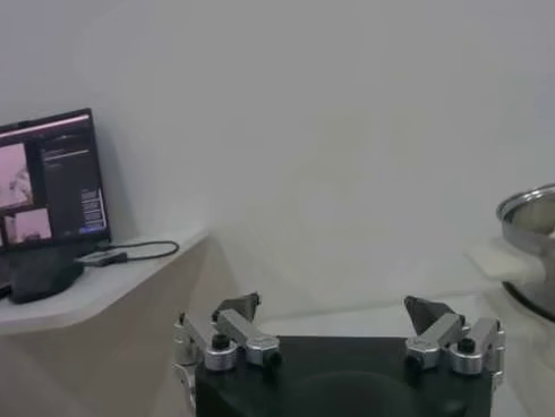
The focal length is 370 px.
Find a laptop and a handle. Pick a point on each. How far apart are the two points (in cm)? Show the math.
Laptop: pixel (31, 219), depth ~ 71.6 cm
Handle: pixel (504, 264), depth ~ 32.6 cm
Offset in the image plane ~ 72.3 cm
Depth offset = 71.6 - 32.6 = 39.0 cm
Straight-line distance = sqrt(offset in the image plane**2 + depth offset**2) = sqrt(72.3**2 + 39.0**2) = 82.1 cm
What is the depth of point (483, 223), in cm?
66.1
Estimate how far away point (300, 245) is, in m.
0.710
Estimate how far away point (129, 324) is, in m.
0.791
